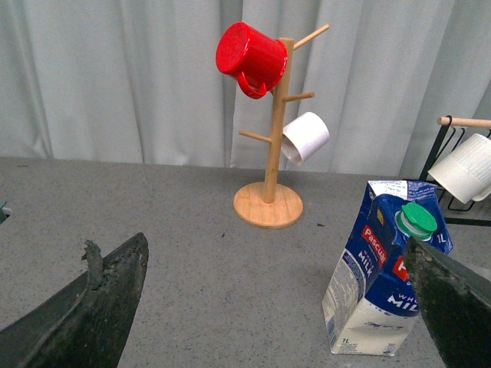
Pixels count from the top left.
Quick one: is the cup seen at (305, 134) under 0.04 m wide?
no
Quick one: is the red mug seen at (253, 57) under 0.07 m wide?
no
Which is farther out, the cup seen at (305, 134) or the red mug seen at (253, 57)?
the cup
